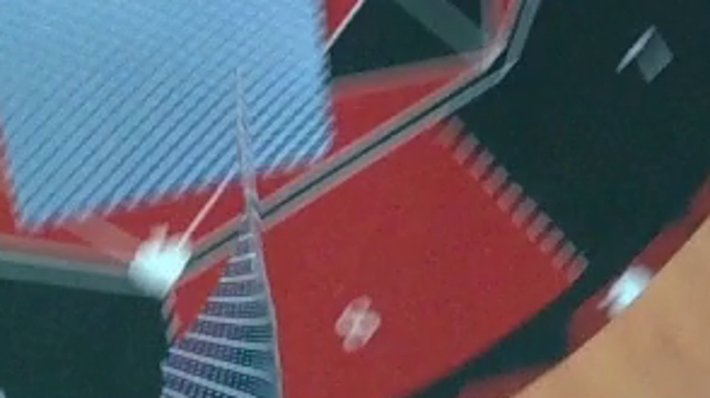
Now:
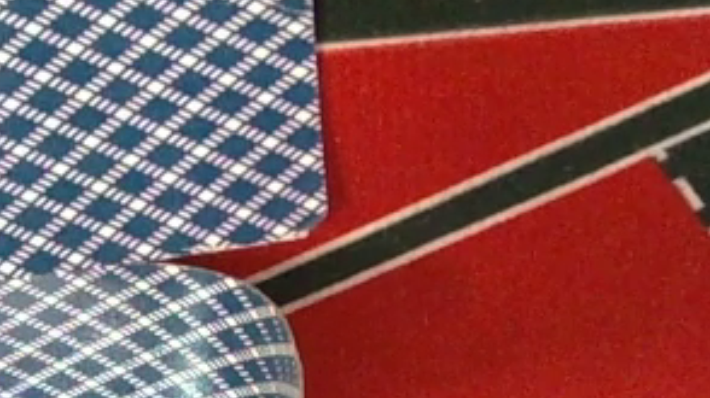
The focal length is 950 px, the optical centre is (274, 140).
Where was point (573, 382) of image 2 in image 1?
[424, 210]
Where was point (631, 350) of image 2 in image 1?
[443, 194]
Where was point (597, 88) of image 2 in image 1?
[414, 93]
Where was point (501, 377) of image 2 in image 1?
[397, 211]
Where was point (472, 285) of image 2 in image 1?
[382, 172]
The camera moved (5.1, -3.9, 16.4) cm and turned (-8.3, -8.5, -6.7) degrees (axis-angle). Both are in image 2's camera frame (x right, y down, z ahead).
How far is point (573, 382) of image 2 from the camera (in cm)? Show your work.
In image 1: (424, 210)
Lens distortion: small
With the camera's turn undone = (424, 210) rotated by (8.3, 8.5, 6.7) degrees = (571, 98)
Parallax in y = 98 − 382 = -284 px
Pixels from centre = 98 − 140 = -42 px
Depth = (focal length × move down − pixels from centre × move ahead) / parallax = (950 × (-3.9) − (-42) × 16.4) / (-284) = (-3705 − (-688.8)) / (-284) = -3016.2 / (-284) = 10.6 cm
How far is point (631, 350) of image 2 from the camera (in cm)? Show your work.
In image 1: (443, 194)
Lens distortion: small
With the camera's turn undone = (443, 194) rotated by (8.3, 8.5, 6.7) degrees = (594, 84)
Parallax in y = 84 − 350 = -266 px
Pixels from centre = 84 − 140 = -56 px
Depth = (focal length × move down − pixels from centre × move ahead) / parallax = (950 × (-3.9) − (-56) × 16.4) / (-266) = (-3705 − (-918.4)) / (-266) = -2786.6 / (-266) = 10.5 cm
